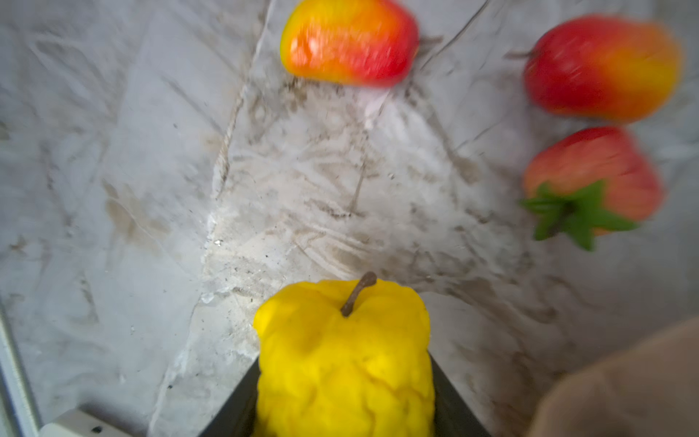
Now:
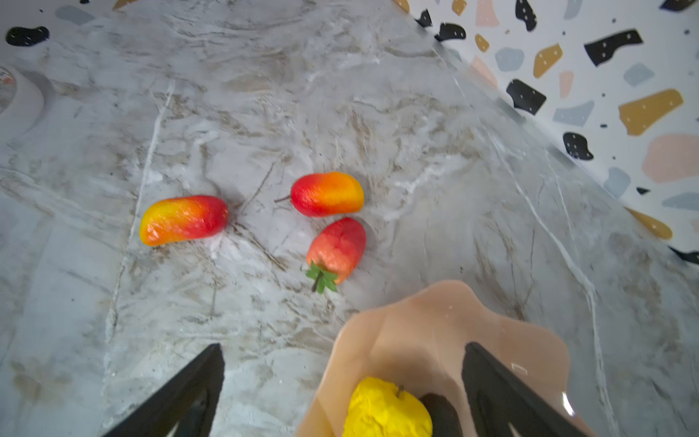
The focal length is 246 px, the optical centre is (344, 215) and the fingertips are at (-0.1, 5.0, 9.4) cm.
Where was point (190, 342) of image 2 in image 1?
[317, 237]
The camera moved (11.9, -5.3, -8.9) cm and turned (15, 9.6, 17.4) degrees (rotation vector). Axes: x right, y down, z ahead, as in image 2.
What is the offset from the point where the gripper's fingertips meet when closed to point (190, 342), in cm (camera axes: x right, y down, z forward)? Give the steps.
Match in image 1: (317, 237)
Lens distortion: small
Without the rotation = (317, 237) rotated by (-15, -9.6, -17.4) degrees = (290, 321)
Parallax in x = 290 - 190 = 100 px
Pixels from centre = 290 - 344 = -54 px
Depth = (focal length × move right - pixels from centre × move ahead) / parallax = (246 × 11.9 - (-54) × (-8.9)) / 100 = (2927.4 - 480.6) / 100 = 2446.8 / 100 = 24.5 cm
Right of the camera ≈ -15.4 cm
Down from the camera ≈ 11.9 cm
From the fingertips = (right, down, depth) - fingertips = (-15.4, 11.9, 24.5) - (-0.1, 5.0, 9.4) = (-15.3, 6.9, 15.1) cm
Would closing now pinch that exact spot? no
